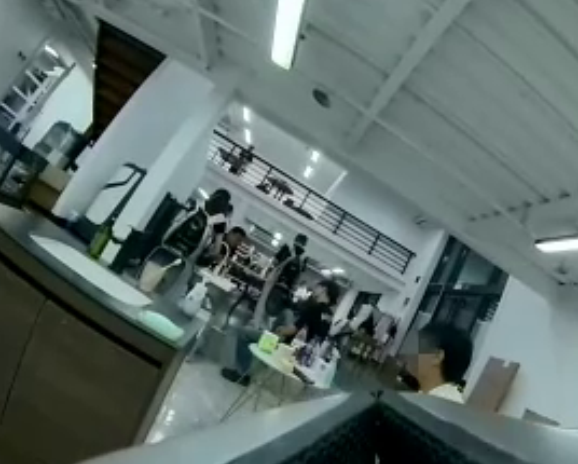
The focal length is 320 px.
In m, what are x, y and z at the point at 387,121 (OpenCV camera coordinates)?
(0.913, -1.073, 2.931)

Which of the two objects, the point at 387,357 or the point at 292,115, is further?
the point at 387,357

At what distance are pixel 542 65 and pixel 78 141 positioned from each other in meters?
5.50

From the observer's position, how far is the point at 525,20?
51.60 inches

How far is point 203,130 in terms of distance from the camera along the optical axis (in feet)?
11.77

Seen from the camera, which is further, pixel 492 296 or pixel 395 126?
pixel 492 296

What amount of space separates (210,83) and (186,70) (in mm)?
365

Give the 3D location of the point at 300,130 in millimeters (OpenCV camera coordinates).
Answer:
(112, -1175, 3705)

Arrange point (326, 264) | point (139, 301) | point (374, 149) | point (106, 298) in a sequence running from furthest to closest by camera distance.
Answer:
point (326, 264), point (374, 149), point (139, 301), point (106, 298)

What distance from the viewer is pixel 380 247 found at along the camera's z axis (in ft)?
15.47

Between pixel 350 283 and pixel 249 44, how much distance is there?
3.50 metres

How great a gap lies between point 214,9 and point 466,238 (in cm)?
389.1

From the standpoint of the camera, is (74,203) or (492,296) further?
(492,296)

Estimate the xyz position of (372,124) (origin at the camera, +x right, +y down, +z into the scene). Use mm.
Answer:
(839, -1144, 3230)

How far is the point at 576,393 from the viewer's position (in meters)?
2.69

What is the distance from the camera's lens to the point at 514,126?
6.652 feet

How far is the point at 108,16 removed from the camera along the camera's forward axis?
371.4 centimetres

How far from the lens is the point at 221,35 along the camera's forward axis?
3314 millimetres

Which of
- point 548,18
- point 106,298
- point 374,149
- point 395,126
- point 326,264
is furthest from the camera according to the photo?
point 326,264

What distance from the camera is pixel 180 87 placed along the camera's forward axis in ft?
12.87

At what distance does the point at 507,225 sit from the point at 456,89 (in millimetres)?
1993

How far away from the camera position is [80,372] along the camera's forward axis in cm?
81.0

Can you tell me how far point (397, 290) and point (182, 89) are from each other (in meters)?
4.21
